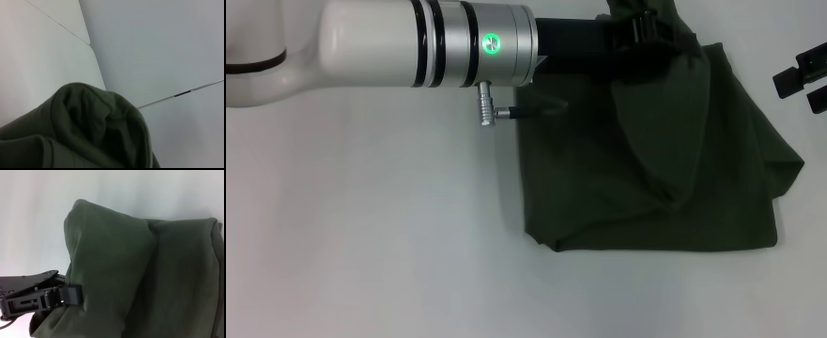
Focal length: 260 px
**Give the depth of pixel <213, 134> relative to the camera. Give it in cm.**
62.7

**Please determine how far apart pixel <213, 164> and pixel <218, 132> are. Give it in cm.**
7.8

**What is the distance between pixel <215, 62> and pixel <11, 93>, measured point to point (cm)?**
49.8

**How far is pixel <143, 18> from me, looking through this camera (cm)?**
70.0

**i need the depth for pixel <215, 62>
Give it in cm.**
63.6

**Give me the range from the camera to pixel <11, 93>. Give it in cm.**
30.7

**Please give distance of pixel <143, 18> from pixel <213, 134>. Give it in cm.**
34.4

